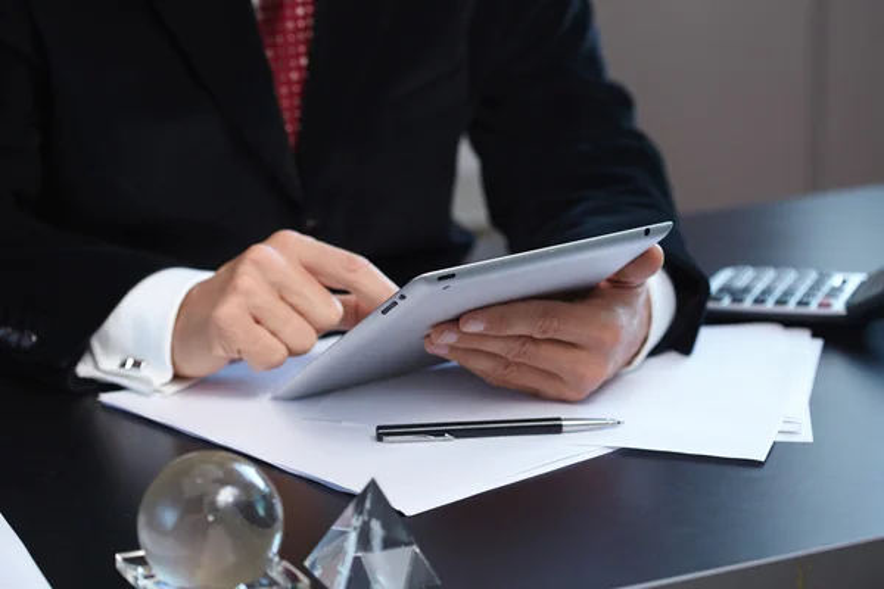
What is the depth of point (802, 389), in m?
1.06
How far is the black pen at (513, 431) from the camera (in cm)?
101.3
